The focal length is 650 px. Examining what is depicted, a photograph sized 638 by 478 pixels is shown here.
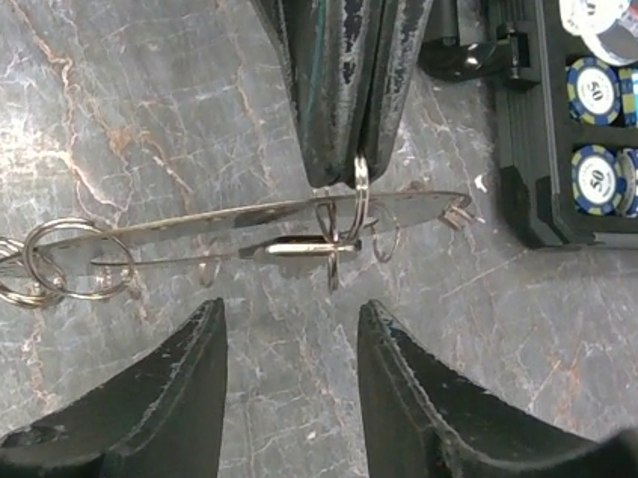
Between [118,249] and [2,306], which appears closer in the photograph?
[2,306]

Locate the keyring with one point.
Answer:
[101, 229]

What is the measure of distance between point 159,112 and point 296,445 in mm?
186

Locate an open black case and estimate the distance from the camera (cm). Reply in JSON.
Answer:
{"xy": [515, 101], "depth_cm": 37.9}

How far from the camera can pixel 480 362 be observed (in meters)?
0.387

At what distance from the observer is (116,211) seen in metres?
0.319

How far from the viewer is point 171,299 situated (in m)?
0.322

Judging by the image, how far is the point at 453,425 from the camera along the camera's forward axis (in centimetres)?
8.0

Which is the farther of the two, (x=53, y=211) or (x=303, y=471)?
(x=303, y=471)

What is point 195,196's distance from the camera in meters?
0.335

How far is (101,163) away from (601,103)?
0.276 m

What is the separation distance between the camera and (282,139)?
14.09 inches

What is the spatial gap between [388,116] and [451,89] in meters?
0.307

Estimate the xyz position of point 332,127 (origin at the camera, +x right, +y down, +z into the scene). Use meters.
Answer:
(0.002, -0.019, 0.114)

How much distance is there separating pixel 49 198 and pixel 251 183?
10.2 cm

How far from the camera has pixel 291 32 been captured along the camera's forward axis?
12.6cm

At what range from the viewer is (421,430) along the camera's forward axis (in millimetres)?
79

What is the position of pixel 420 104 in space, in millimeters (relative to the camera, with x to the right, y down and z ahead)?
(61, -81, 395)

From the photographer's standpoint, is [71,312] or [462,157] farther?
[462,157]
